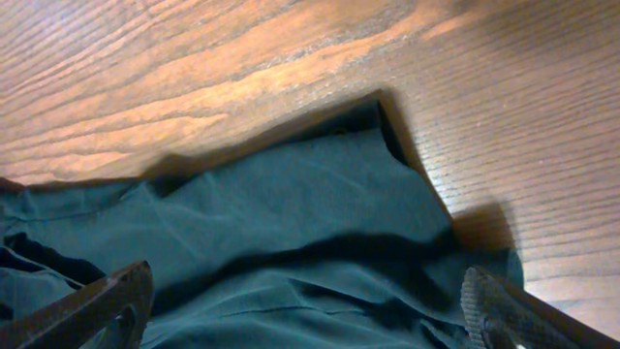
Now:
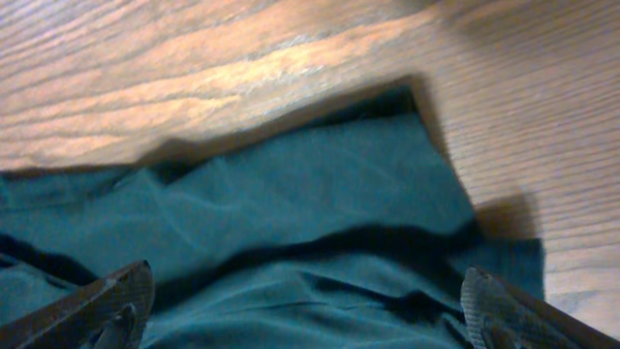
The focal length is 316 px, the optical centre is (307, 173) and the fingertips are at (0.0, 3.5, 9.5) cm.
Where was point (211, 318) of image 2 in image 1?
[211, 320]
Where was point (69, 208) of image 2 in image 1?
[84, 219]
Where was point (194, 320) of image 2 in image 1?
[195, 321]
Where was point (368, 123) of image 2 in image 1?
[336, 139]
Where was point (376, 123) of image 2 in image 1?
[343, 139]
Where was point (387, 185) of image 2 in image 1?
[362, 196]
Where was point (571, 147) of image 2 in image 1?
[542, 156]
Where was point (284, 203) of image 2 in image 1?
[269, 213]
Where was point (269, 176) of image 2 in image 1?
[253, 189]
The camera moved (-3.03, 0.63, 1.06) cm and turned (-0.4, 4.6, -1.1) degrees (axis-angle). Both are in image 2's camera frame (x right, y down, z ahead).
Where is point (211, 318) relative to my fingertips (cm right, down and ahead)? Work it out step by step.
In image 1: (211, 320)
Lens distortion: small
Corrected for the turn = (211, 320) rotated by (0.4, -4.6, 1.1) degrees = (180, 319)
Disparity in x = 180 - 211 = -31 px
Pixels from centre = 180 - 307 = -127 px
Depth = (focal length * move right - pixels from centre * move ahead) / disparity = (316 * (-3.03) - (-127) * 1.06) / (-31) = (-957.48 - (-134.62)) / (-31) = -822.86 / (-31) = 26.5 cm
Right of the camera = (x - centre x) * depth / focal length = (211 - 307) * 26.5 / 316 = -8.1 cm
Down from the camera = (y - centre y) * depth / focal length = (318 - 173) * 26.5 / 316 = 12.2 cm
From the fingertips = (right, down, depth) - fingertips = (-8.1, 12.2, 26.5) - (0.0, 3.5, 9.5) = (-8.1, 8.7, 17.0) cm
Between the fingers? no
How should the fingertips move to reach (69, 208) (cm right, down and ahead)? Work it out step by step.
In image 1: (84, 219)
Lens distortion: small
Corrected for the turn = (84, 219) rotated by (0.4, -4.6, 1.1) degrees = (43, 215)
Disparity in x = 43 - 69 = -26 px
Pixels from centre = 43 - 307 = -264 px
Depth = (focal length * move right - pixels from centre * move ahead) / disparity = (316 * (-3.03) - (-264) * 1.06) / (-26) = (-957.48 - (-279.84)) / (-26) = -677.64 / (-26) = 26.1 cm
Right of the camera ~ -20.0 cm
Down from the camera ~ 3.0 cm
From the fingertips = (right, down, depth) - fingertips = (-20.0, 3.0, 26.1) - (0.0, 3.5, 9.5) = (-20.0, -0.5, 16.6) cm
Between the fingers? no
